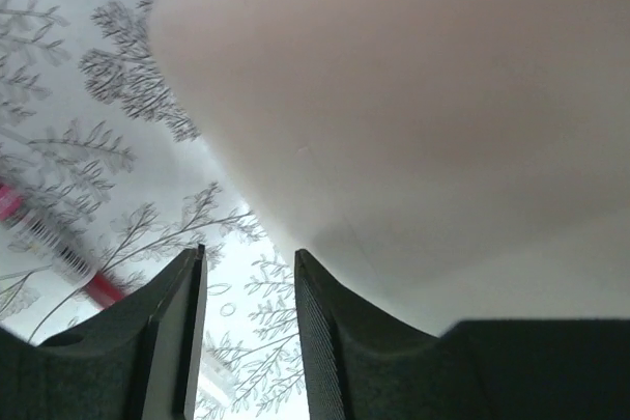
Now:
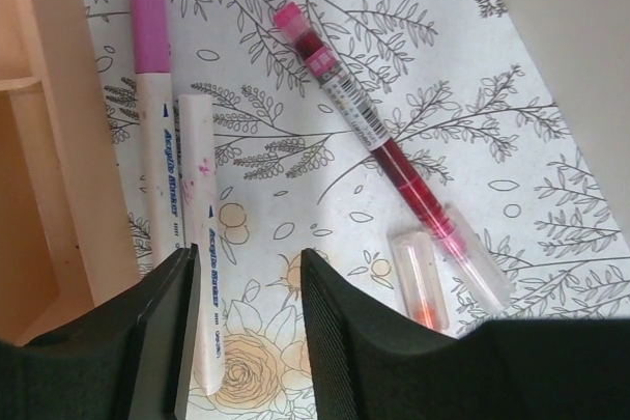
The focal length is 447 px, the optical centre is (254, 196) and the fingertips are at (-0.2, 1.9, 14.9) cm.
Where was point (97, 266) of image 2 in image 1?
out of view
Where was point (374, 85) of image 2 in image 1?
[73, 217]
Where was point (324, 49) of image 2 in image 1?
[5, 189]
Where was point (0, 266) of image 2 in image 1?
out of view
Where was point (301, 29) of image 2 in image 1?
out of view
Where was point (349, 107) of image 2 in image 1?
[43, 251]
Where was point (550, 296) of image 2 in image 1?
[269, 372]
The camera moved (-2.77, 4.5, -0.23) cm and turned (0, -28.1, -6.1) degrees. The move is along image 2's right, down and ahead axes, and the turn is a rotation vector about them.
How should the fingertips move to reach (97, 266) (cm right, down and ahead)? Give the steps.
Match in image 1: out of view, so can't triangulate
Depth by eye ≈ 13.5 cm
Right of the camera = (x − centre x) × depth ÷ focal length = (97 − 254) × 13.5 ÷ 447 = -4.7 cm
Down from the camera = (y − centre y) × depth ÷ focal length = (266 − 196) × 13.5 ÷ 447 = 2.1 cm
Offset = (right, down, depth) − fingertips = (-4.7, 2.1, 13.5) − (-0.2, 1.9, 14.9) = (-4.5, 0.2, -1.4) cm
If I closed now, would that point be between the fingertips? maybe
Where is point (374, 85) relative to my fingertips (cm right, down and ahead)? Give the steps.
Match in image 1: (73, 217)
Lens distortion: small
With the camera's turn undone = (73, 217) rotated by (0, 28.1, 6.1) degrees = (300, 209)
Shift in y = 209 − 85 = 124 px
Pixels from centre = 209 − 196 = 13 px
Depth = (focal length × move down − pixels from centre × move ahead) ÷ shift = (447 × 4.5 − 13 × (-0.23)) ÷ 124 = (2011.5 − (-2.99)) ÷ 124 = 2014.49 ÷ 124 = 16.2 cm
Right of the camera = (x − centre x) × depth ÷ focal length = (374 − 254) × 16.2 ÷ 447 = 4.3 cm
Down from the camera = (y − centre y) × depth ÷ focal length = (85 − 196) × 16.2 ÷ 447 = -4.0 cm
Offset = (right, down, depth) − fingertips = (4.3, -4.0, 16.2) − (-0.2, 1.9, 14.9) = (4.5, -5.9, 1.3) cm
If I closed now, would that point be between the fingertips? no
